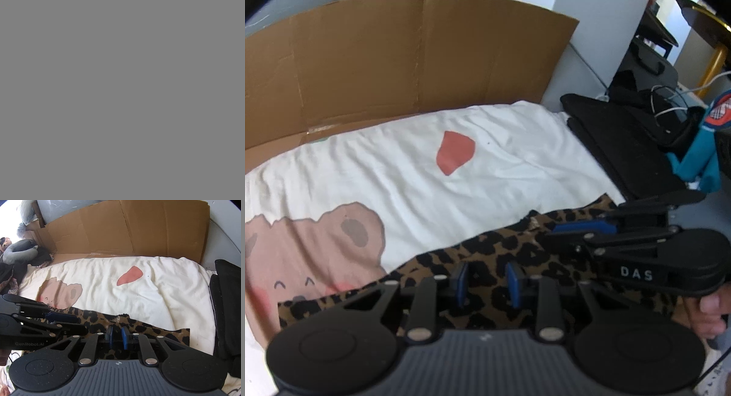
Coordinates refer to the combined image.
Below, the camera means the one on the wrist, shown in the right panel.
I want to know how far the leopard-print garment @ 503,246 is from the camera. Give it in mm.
Around 177 millimeters.
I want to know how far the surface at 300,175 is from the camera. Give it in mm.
Around 208 millimeters.
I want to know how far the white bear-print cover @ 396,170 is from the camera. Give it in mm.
Around 247 millimeters.
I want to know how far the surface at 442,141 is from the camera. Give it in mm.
Around 290 millimeters.
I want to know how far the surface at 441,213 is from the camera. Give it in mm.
Around 228 millimeters.
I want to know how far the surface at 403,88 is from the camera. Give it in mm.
Around 295 millimeters.
